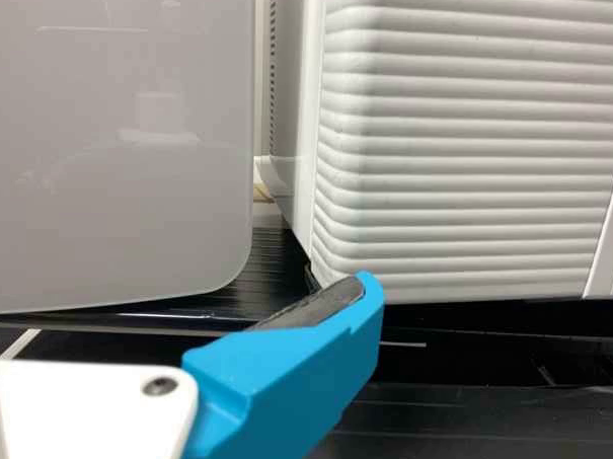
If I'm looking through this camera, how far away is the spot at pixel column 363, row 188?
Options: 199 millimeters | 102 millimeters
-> 199 millimeters
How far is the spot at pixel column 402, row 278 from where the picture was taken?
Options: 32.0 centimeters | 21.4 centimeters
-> 21.4 centimeters
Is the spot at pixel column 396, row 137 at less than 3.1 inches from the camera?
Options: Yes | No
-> No
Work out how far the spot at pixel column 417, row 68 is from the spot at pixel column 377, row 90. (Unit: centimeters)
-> 1.8 centimeters
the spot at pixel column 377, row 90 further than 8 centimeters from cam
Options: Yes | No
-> Yes
